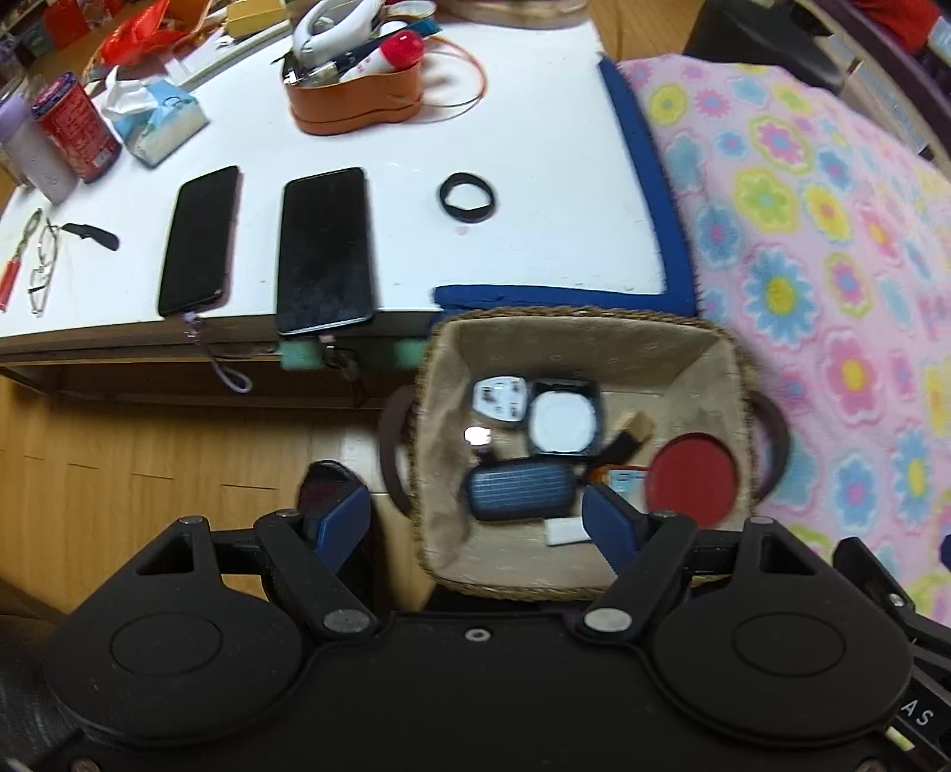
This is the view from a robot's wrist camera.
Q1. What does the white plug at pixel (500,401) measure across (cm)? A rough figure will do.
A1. roughly 4 centimetres

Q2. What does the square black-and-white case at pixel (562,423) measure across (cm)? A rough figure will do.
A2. roughly 6 centimetres

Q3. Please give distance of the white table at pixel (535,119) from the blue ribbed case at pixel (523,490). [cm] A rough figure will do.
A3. roughly 36 centimetres

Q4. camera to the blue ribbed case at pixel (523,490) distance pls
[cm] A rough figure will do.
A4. roughly 32 centimetres

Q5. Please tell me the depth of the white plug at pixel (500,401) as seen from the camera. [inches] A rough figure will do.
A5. roughly 13 inches

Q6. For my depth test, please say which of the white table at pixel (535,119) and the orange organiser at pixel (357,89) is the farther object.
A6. the white table

